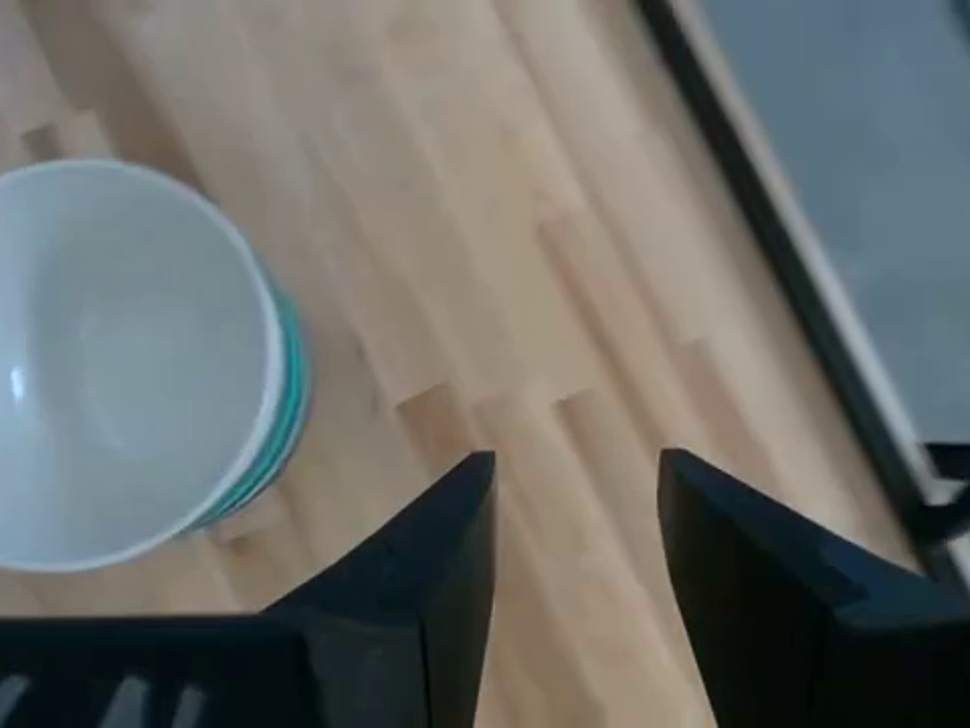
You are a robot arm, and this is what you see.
Distance from the fingertips to the white bowl at x=73, y=334: 26 cm.
